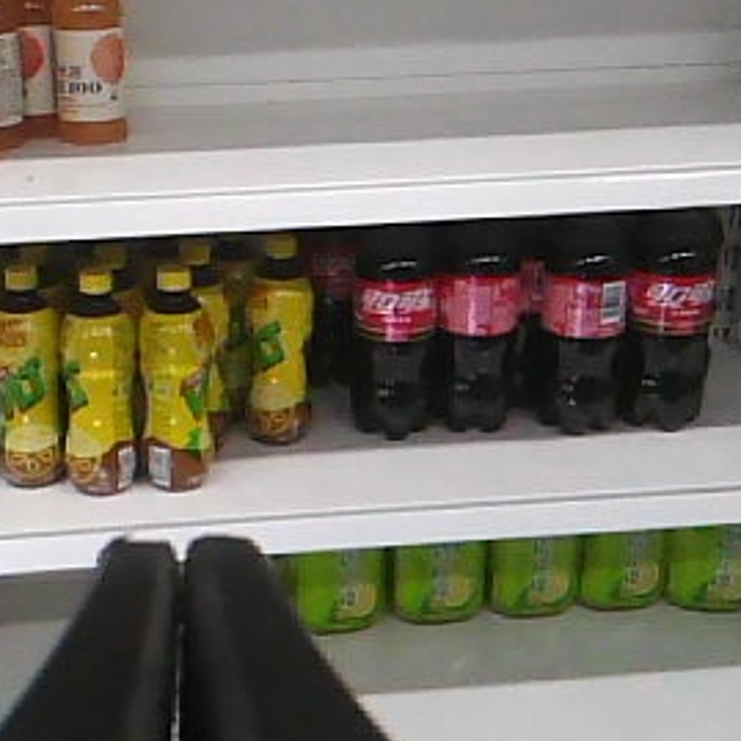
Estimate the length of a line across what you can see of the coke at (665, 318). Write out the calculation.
Physical size ~ 7.7 cm
Edge pixels: (628, 314), (710, 323)
Size in pixels = sqrt((710 - 628)**2 + (323 - 314)**2) = 82 px
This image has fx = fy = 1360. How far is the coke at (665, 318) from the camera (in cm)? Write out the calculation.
Distance = focal length * physical size / size in pixels = 1360 * 7.7 / 82 = 127.7 cm
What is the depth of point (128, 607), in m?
0.10
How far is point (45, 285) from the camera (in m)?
1.21
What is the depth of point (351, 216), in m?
1.09
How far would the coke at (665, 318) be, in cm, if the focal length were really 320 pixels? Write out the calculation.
Distance = focal length * physical size / size in pixels = 320 * 7.7 / 82 = 30.0 cm
